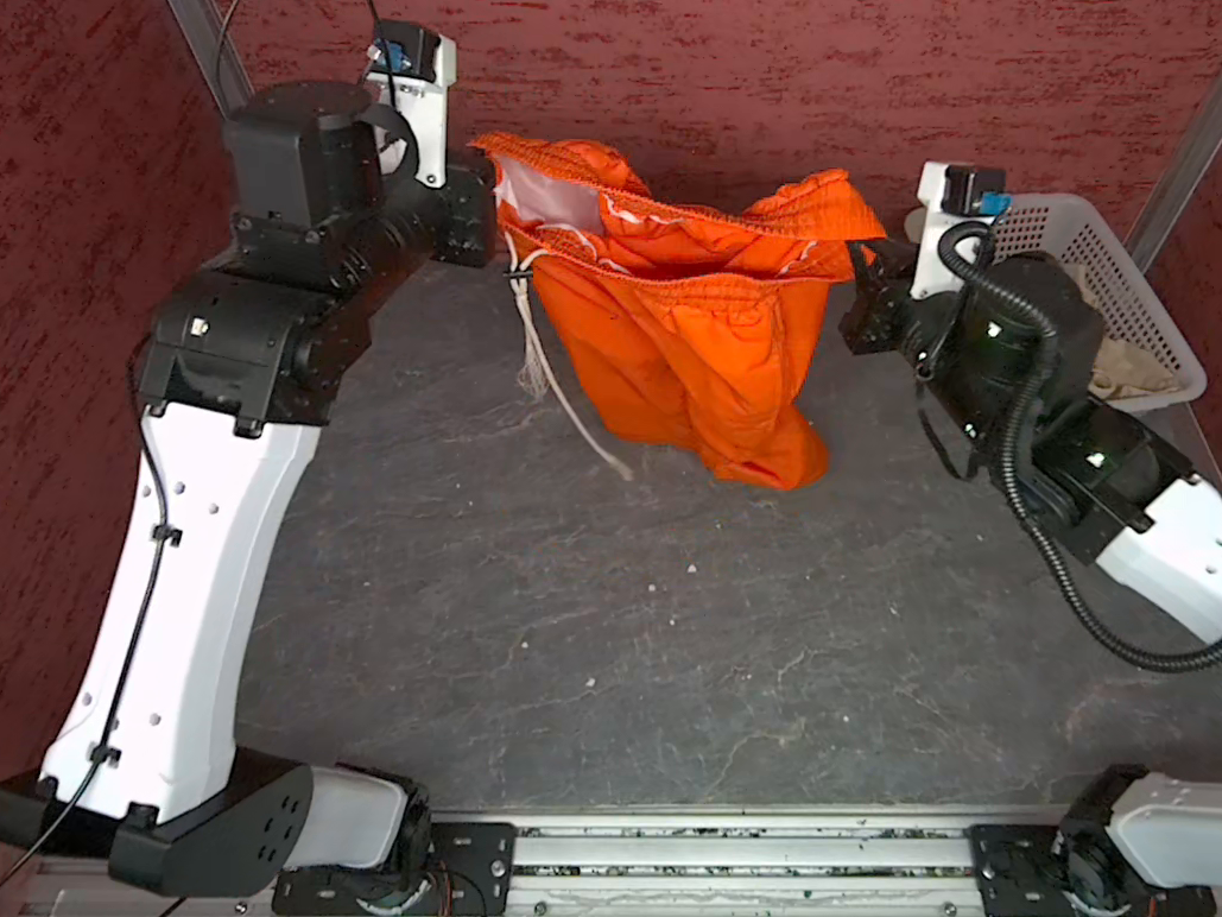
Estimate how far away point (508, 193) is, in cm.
67.5
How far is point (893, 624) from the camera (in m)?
0.905
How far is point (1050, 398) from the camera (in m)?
0.494
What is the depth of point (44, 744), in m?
0.758
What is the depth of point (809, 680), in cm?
86.5
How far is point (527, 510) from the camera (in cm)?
97.7
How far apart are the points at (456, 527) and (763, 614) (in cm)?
35.8
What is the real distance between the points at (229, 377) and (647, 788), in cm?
59.6
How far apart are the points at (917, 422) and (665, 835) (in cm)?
46.2
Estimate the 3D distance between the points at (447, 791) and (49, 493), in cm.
44.4
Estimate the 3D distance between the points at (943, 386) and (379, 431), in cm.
74.2
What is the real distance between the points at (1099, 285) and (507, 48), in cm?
81.3
